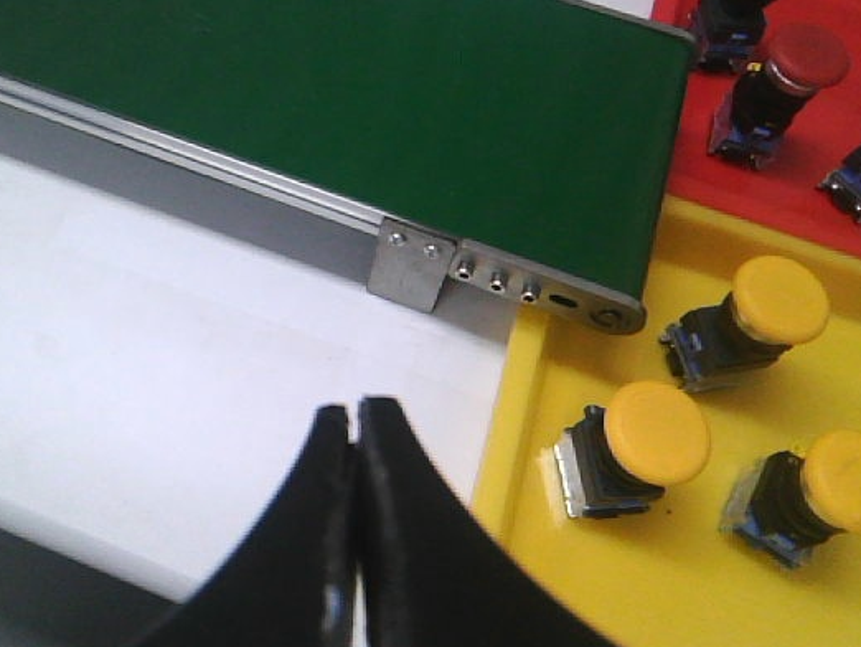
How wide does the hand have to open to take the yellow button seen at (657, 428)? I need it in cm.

approximately 3.7 centimetres

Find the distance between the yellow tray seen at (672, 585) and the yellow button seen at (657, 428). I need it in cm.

approximately 9.1 centimetres

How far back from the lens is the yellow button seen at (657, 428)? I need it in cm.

approximately 29.4 centimetres

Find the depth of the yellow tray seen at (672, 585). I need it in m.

approximately 0.340 metres

